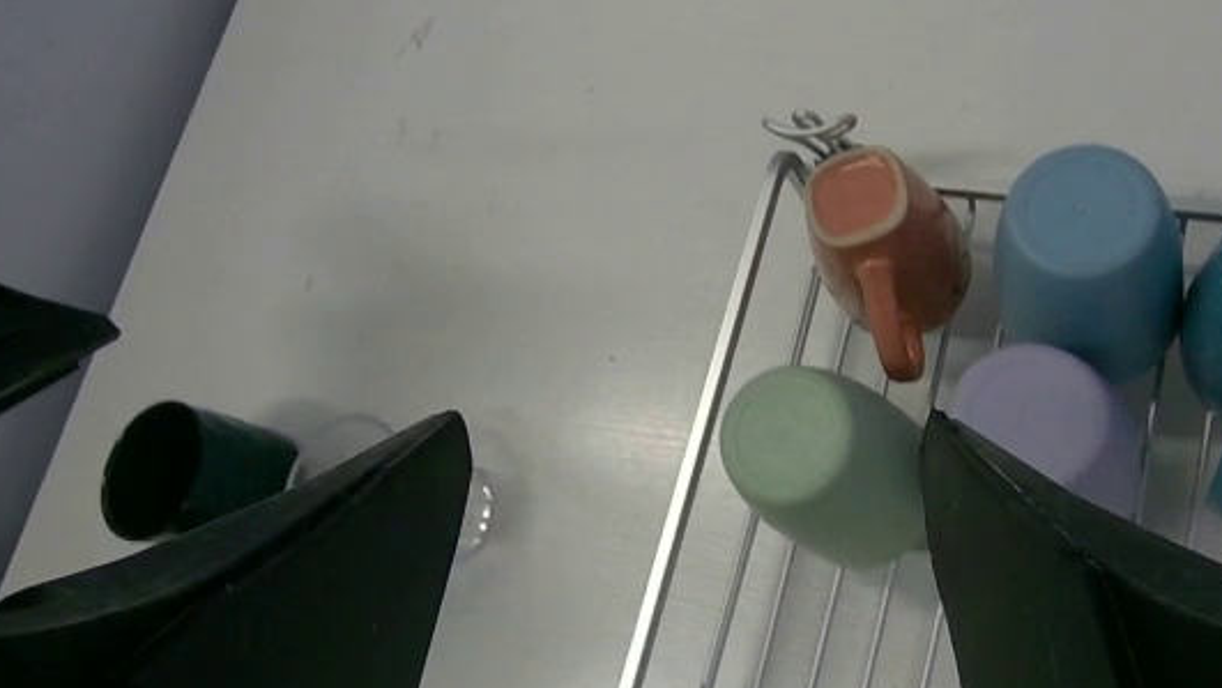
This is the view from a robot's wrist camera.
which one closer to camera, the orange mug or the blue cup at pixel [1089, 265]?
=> The blue cup
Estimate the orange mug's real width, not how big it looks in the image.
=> 0.062 metres
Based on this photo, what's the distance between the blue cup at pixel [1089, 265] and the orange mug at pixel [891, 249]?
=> 0.082 metres
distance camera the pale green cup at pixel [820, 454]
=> 0.323 metres
